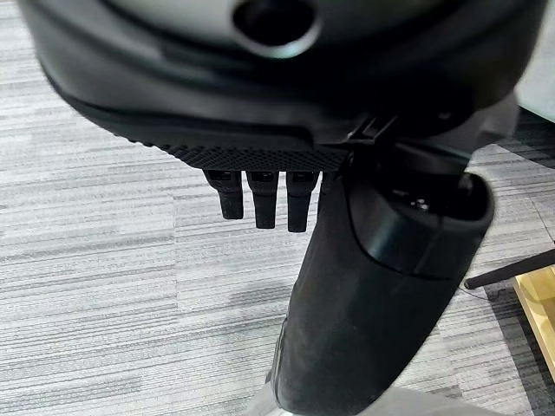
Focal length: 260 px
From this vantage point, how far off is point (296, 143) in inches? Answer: 3.0 inches
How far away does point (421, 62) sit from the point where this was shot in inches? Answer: 2.0 inches
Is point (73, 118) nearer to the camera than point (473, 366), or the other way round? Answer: point (473, 366)
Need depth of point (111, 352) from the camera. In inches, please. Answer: 19.1 inches
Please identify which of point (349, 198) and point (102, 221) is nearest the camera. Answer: point (349, 198)
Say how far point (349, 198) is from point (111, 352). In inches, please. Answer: 23.5 inches
